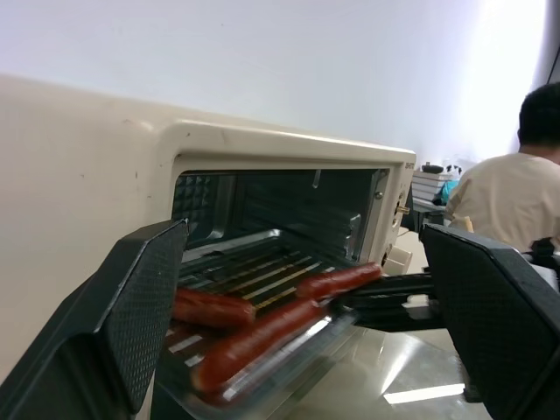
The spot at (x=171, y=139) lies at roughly 0.11 m from the camera.
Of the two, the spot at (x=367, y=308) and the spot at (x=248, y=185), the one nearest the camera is the spot at (x=367, y=308).
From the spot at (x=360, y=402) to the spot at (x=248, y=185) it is 0.28 m.
